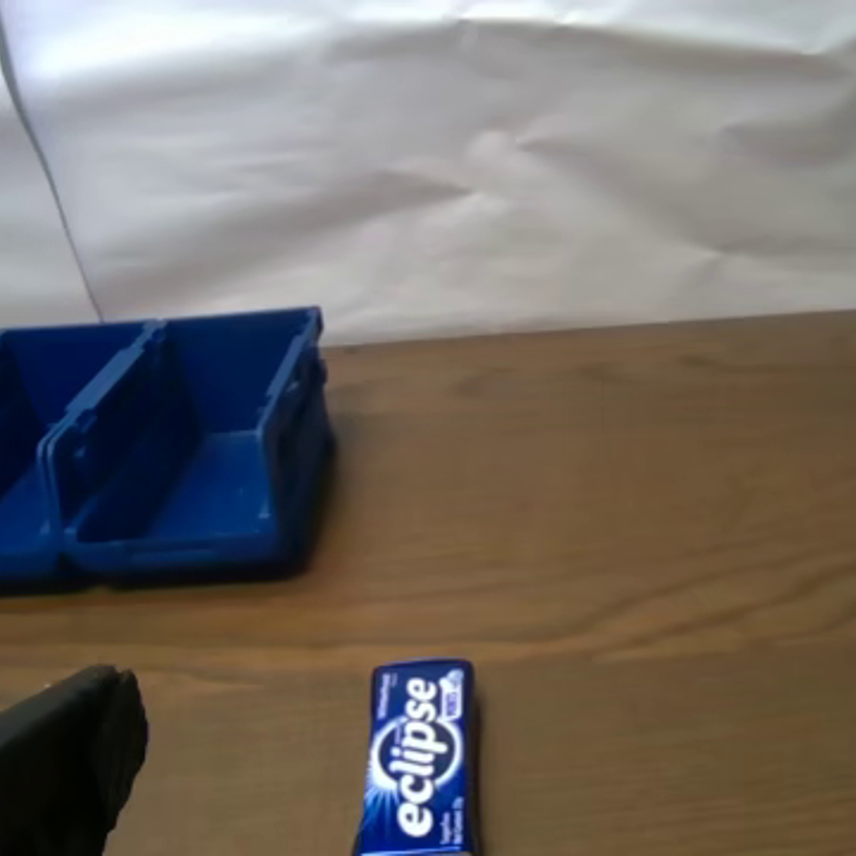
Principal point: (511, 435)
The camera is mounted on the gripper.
> Using the camera's axis convention (x right, y down, z forward), give the vector in metres that goes from the gripper's fingertips to the blue pack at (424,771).
(-0.029, 0.080, 0.157)
